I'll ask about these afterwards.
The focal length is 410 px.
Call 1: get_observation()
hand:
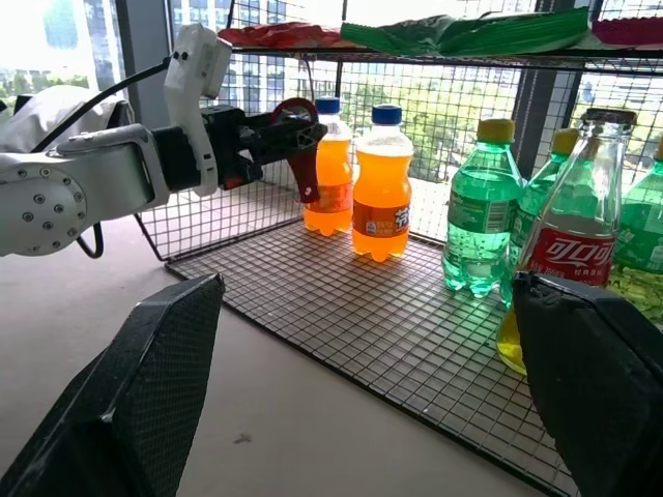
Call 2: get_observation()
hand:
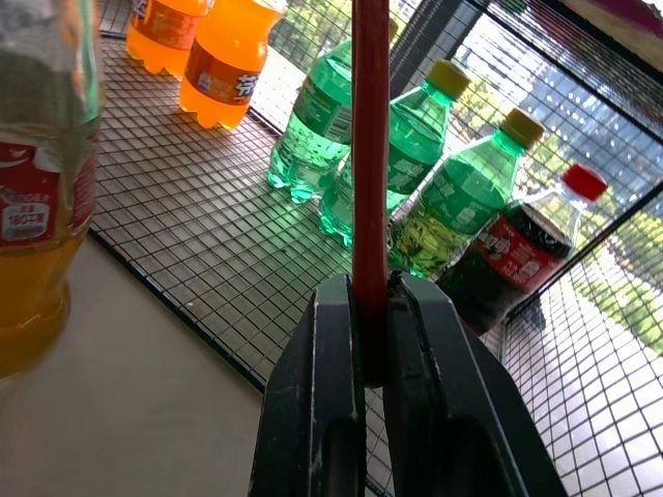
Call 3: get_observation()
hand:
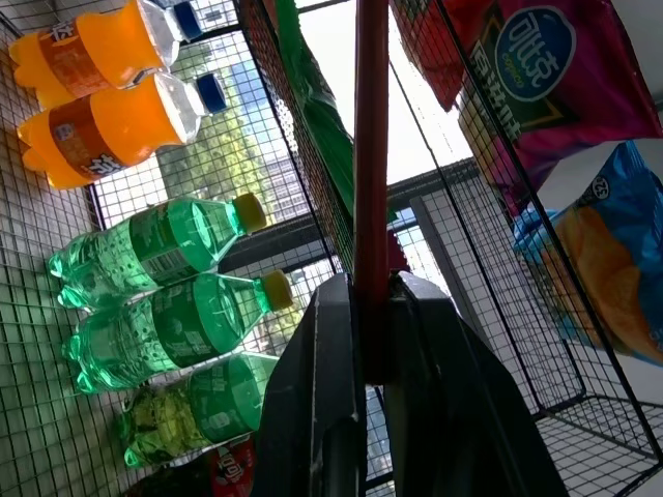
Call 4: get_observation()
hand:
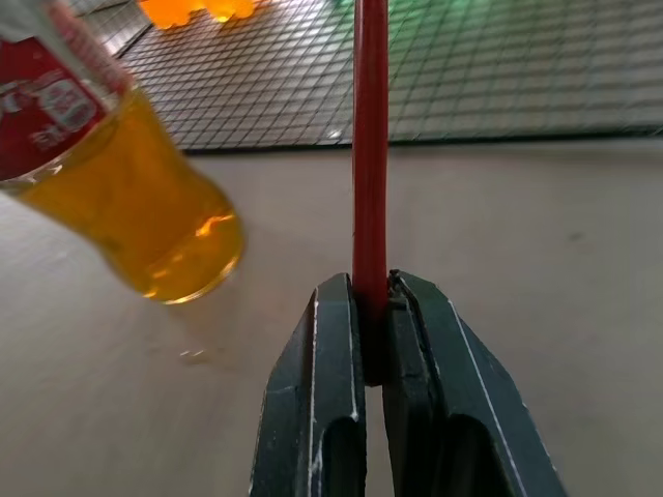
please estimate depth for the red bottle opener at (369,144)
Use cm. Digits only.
8.4
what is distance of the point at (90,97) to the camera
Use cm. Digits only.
12.4
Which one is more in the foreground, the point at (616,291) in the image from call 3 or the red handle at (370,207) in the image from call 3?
red handle at (370,207) in the image from call 3
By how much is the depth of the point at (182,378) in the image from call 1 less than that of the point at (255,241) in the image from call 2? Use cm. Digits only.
22.1
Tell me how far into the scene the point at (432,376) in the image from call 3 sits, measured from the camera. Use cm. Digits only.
6.4
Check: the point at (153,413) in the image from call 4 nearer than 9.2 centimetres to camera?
no
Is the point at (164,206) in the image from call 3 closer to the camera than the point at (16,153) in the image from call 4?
no
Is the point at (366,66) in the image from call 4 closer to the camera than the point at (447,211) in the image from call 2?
yes
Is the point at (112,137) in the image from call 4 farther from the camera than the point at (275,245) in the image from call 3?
no
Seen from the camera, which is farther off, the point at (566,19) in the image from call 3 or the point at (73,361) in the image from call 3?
point at (73,361) in the image from call 3
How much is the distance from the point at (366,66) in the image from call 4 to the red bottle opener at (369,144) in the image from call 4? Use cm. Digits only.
1.6
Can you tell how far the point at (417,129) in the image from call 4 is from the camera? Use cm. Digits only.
19.3
